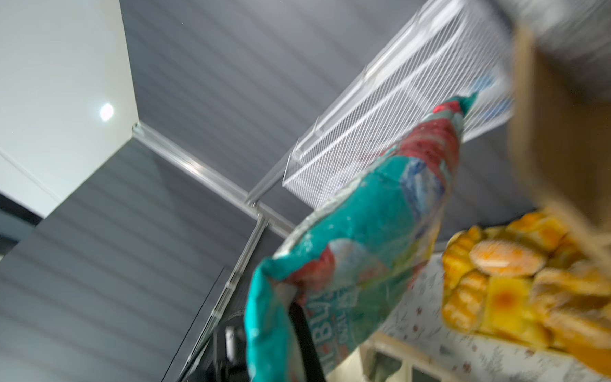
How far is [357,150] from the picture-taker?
37.9cm

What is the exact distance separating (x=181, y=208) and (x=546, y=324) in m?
0.910

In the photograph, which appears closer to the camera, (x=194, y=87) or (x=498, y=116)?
(x=498, y=116)

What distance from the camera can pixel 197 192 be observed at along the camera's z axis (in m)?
0.845

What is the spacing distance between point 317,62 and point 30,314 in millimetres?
889

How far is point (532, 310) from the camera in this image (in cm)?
37.5

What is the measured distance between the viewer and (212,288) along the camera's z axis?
773 mm

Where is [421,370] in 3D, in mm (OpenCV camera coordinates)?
(186, 271, 391)

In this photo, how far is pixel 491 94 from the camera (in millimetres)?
252

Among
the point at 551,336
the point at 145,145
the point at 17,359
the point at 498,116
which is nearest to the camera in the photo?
the point at 498,116

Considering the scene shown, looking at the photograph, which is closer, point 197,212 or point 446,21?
point 446,21

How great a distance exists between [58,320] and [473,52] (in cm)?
98.0

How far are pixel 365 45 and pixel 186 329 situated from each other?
845 mm

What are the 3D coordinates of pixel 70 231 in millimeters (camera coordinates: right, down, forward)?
(-684, 112, 624)

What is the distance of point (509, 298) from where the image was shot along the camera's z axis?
430 mm

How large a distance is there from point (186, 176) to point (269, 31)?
628mm

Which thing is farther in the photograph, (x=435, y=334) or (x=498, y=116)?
(x=435, y=334)

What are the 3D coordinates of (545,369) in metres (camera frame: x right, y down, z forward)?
(0.373, 0.260, 0.393)

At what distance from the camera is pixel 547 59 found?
0.683 feet

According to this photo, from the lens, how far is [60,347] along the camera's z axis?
55.1 cm

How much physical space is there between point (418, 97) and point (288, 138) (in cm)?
36.1

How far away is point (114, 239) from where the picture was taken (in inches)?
26.49

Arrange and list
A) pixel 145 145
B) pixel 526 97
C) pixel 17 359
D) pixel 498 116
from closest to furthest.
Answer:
pixel 526 97 → pixel 498 116 → pixel 17 359 → pixel 145 145
